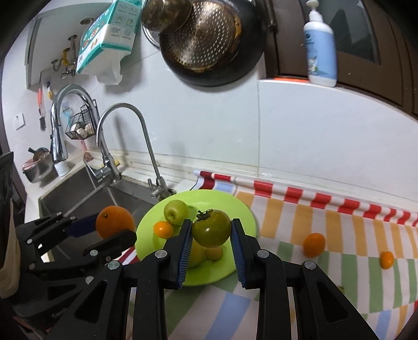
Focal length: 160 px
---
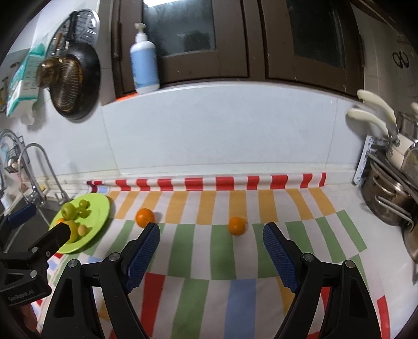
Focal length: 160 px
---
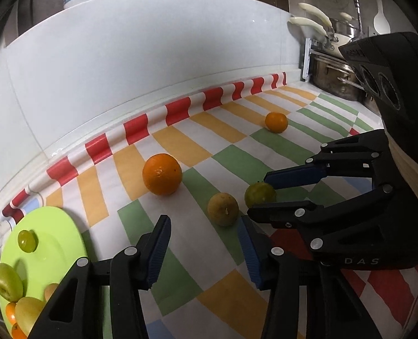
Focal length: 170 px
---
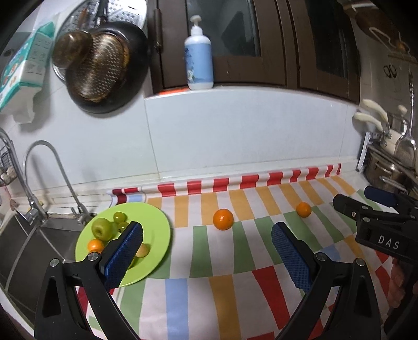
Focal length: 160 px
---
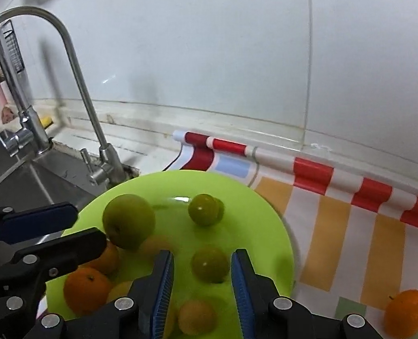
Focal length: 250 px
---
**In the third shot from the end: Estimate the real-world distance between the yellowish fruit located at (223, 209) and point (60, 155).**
242 mm

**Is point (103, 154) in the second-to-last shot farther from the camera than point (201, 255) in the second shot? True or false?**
true

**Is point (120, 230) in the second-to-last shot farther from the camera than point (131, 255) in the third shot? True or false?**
true

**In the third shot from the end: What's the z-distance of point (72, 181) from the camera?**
199 mm

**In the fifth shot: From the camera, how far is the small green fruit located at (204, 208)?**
224 mm

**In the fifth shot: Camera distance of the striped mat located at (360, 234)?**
208 mm

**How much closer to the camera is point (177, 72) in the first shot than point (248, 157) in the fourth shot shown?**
122 mm

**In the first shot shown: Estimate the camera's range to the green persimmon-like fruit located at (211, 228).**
107 mm

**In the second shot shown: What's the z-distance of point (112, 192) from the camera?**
418 mm

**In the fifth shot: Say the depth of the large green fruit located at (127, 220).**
198 mm

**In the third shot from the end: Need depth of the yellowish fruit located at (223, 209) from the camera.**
131 mm

